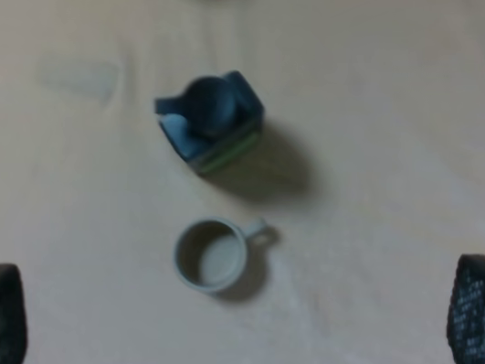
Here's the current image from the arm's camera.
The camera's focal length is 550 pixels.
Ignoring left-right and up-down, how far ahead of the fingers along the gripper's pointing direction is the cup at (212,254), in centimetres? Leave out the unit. 27.1
